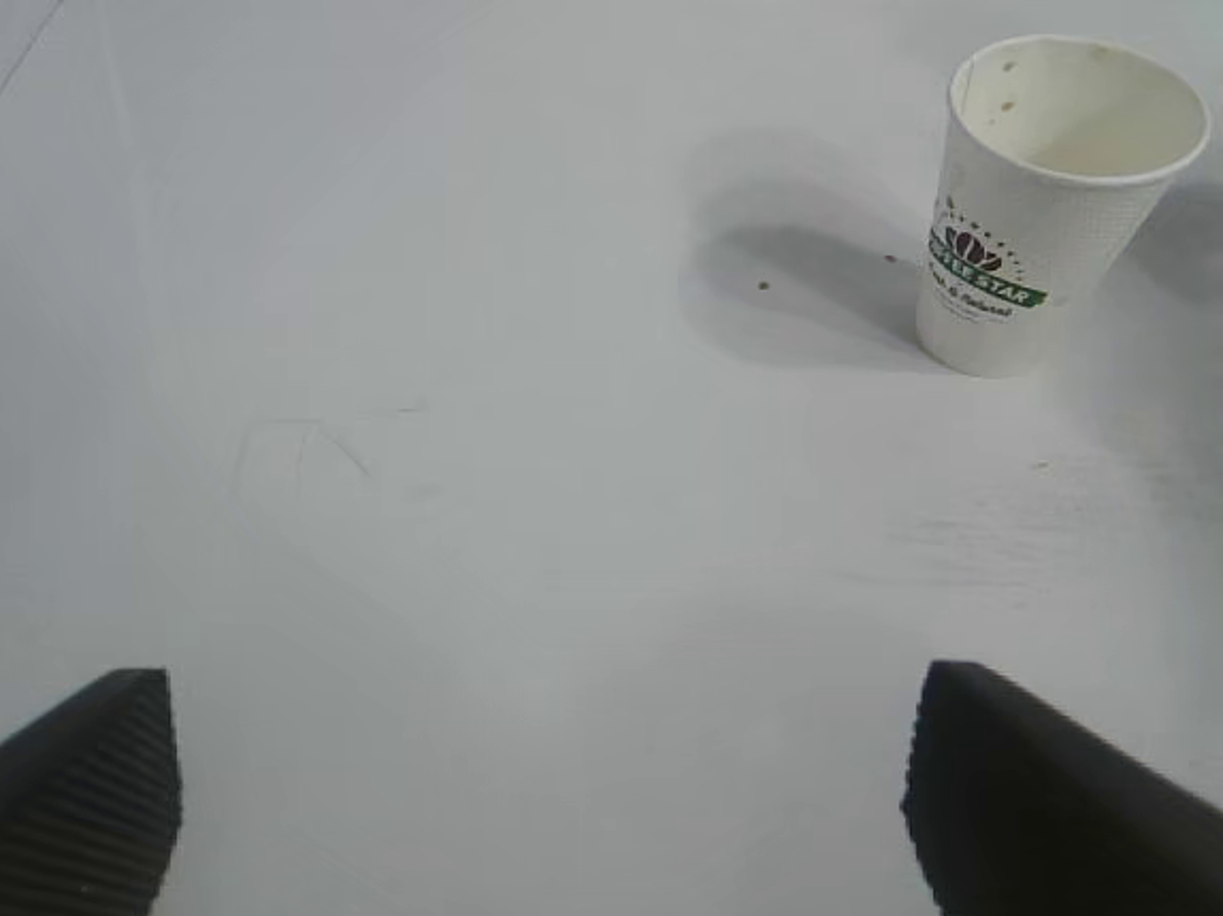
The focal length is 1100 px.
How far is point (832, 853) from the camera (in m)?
0.35
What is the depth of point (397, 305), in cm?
49.6
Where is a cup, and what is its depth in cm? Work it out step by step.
Position in the image: (1074, 133)
Edge pixels: (948, 134), (1113, 259)
Apparent size = sqrt((1113 - 948)^2 + (259 - 134)^2) = 207 px
True size: about 7.6 cm
Depth = focal length * true size / apparent size = 1100 * 7.6 / 207 = 40.4 cm
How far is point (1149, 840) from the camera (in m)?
0.08
